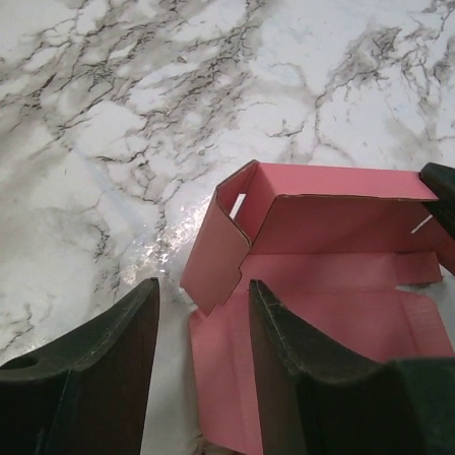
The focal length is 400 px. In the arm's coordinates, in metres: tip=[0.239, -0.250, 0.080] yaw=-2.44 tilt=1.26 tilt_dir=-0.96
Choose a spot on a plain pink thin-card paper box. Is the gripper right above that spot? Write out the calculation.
Plain pink thin-card paper box: pixel (333, 237)
Going straight down, the gripper lands at: (174, 319)
Error right in the image ≈ 0.081 m
Error up in the image ≈ 0.043 m
Image right, in the arm's axes = (cos(yaw), sin(yaw)) = (cos(-2.44), sin(-2.44)) = (-0.764, -0.645)
Image up, in the arm's axes = (-sin(yaw), cos(yaw)) = (0.645, -0.764)
Move = error right × image right + error up × image up = 0.081 × (-0.764, -0.645) + 0.043 × (0.645, -0.764) = (-0.034, -0.085) m
Goal = tip + move = (0.239, -0.250) + (-0.034, -0.085) = (0.205, -0.335) m
Length of the move = √((-0.034)² + (-0.085)²) = 0.092 m
Lined up (within 0.02 m)? 0.092 ≥ 0.02, so no
